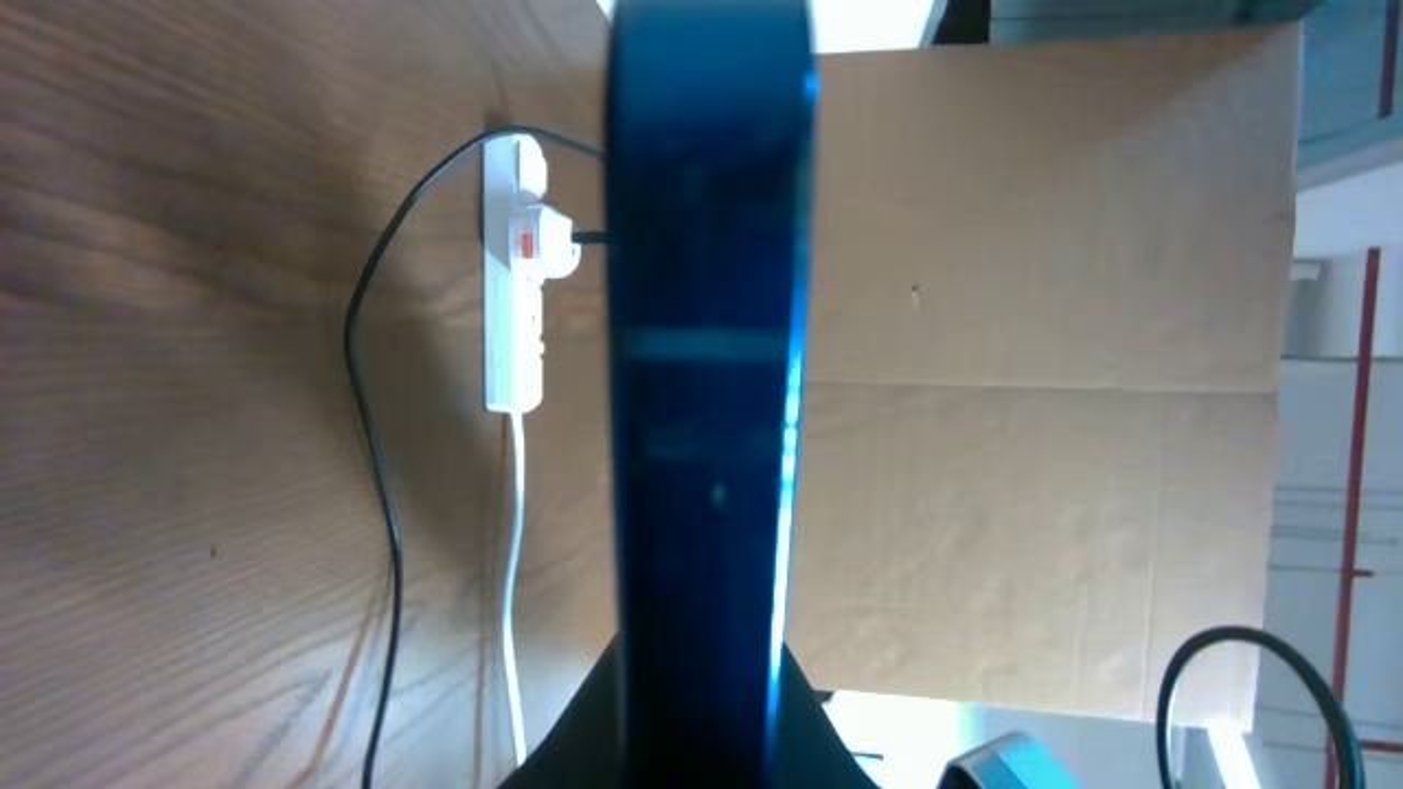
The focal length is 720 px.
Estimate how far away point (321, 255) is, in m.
0.348
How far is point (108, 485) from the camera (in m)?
0.244
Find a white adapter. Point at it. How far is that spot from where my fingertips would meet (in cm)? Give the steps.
Where the fingertips would meet: at (700, 647), depth: about 9.5 cm
White adapter: at (529, 248), depth: about 49.8 cm
Ahead = object depth - fingertip depth = 49.8 - 9.5 = 40.3 cm
Right of the fingertips: about -12.4 cm
Down from the fingertips: about -13.6 cm
Straight-line distance = sqrt(ahead^2 + right^2 + down^2) = sqrt(40.3^2 + (-12.4)^2 + (-13.6)^2) = 44.3 cm
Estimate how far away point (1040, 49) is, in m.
0.802
